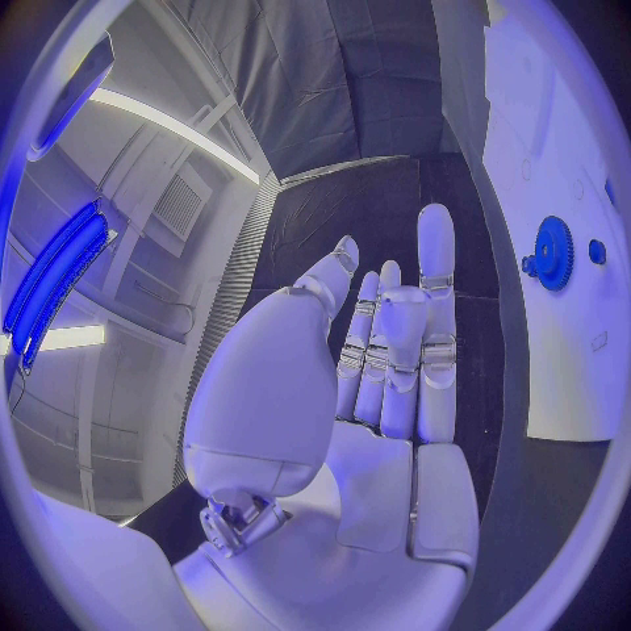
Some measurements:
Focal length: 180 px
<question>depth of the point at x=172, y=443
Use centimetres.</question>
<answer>I'd estimate 121.3 cm.</answer>
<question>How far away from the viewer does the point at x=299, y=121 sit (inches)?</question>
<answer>Roughly 33.3 in.</answer>
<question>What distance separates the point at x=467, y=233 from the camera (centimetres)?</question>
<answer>About 59.3 cm from the camera.</answer>
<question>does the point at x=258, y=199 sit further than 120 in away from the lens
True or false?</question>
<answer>false</answer>
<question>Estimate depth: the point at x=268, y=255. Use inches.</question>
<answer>Looks like 46.4 in.</answer>
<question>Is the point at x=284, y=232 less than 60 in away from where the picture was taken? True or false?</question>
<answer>true</answer>
